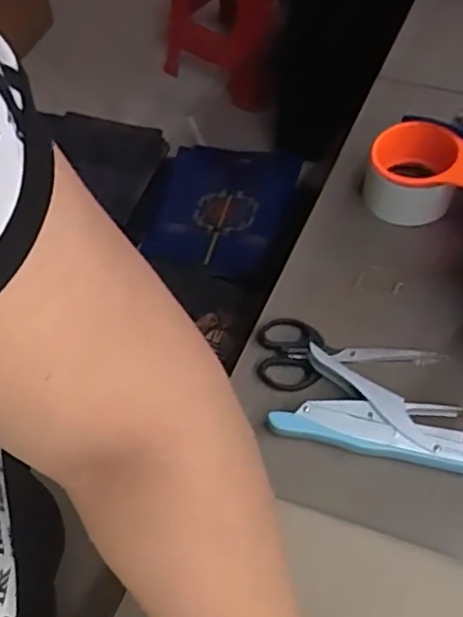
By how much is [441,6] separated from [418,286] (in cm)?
65.4

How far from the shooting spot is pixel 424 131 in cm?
64.7

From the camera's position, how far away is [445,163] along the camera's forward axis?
0.636 metres

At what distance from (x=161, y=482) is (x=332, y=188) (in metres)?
0.502

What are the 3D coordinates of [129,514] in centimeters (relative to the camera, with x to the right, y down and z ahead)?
(-4.1, 8.4, 24.8)

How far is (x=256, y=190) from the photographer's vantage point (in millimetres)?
1665

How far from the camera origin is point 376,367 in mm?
548

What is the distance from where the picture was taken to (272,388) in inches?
20.94

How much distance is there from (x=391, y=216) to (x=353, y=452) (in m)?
0.262

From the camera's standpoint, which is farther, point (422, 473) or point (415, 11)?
point (415, 11)

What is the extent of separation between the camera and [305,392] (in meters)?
0.524

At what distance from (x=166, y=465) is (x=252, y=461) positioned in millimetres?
46

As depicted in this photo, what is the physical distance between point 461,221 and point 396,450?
0.843 ft

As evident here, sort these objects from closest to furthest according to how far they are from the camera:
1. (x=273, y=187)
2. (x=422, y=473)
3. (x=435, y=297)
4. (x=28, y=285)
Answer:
(x=28, y=285)
(x=422, y=473)
(x=435, y=297)
(x=273, y=187)

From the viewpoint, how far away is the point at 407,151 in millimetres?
663

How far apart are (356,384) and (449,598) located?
0.607 feet

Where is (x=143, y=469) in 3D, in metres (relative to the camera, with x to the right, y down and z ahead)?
(-0.033, 0.061, 0.233)

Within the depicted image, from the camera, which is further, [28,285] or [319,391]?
[319,391]

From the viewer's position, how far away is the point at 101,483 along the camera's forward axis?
0.242 meters

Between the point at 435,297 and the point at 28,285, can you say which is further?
the point at 435,297

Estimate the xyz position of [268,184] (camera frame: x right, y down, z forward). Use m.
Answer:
(0.087, -0.306, 1.645)

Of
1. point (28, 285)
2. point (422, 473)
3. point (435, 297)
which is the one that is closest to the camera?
point (28, 285)

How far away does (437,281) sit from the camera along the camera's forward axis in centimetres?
59.7
